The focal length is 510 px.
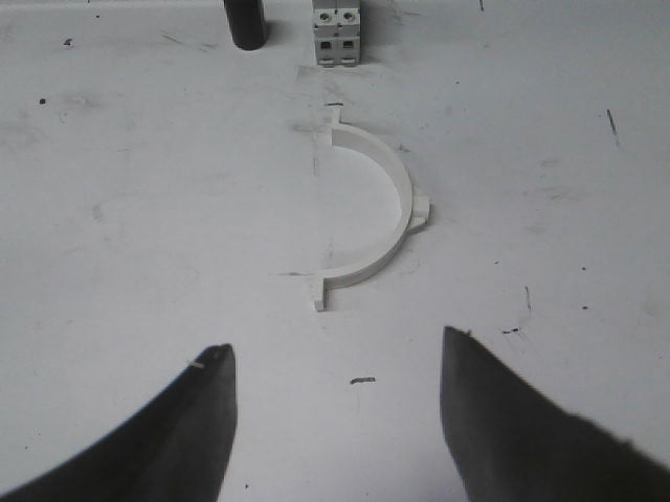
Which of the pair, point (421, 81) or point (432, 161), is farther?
point (421, 81)

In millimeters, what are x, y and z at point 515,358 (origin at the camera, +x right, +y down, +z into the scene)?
(112, 73, 316)

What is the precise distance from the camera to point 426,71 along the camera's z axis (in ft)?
1.378

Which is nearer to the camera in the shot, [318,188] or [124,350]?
[124,350]

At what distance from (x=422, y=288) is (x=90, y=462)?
11.14 inches

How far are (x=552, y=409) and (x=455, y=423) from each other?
28 mm

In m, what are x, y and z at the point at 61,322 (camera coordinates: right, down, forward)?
(-0.175, 0.054, 0.336)

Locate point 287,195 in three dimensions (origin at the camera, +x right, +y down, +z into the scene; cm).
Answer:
(-3.2, -3.2, 37.4)

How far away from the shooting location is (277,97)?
413mm

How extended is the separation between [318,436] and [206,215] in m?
0.169

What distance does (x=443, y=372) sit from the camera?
0.114 metres

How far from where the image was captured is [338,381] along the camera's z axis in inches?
12.35

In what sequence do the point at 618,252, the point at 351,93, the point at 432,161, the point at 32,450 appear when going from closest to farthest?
the point at 32,450 → the point at 618,252 → the point at 432,161 → the point at 351,93

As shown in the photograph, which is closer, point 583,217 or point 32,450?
point 32,450

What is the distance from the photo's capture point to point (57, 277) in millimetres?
350

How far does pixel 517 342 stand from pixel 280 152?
0.700 feet

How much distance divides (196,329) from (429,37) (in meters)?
0.303

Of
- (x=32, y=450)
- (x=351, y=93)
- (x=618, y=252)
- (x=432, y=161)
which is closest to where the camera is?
(x=32, y=450)

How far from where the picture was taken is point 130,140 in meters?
0.399

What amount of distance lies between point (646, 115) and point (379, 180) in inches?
8.26

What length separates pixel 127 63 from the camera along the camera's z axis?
0.435 metres

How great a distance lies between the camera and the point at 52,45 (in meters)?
0.447

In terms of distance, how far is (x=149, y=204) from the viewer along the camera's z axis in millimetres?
374
